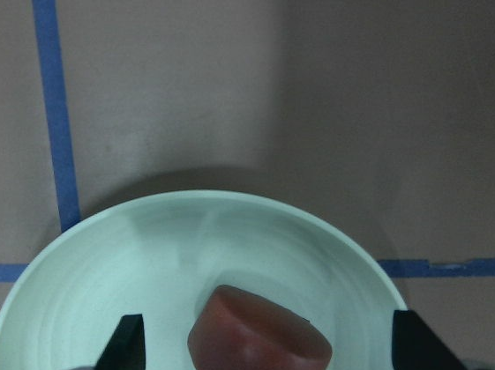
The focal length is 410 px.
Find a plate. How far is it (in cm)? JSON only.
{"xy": [152, 255], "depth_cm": 19.5}
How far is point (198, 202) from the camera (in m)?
0.173
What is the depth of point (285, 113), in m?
0.188
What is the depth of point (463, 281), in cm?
20.8
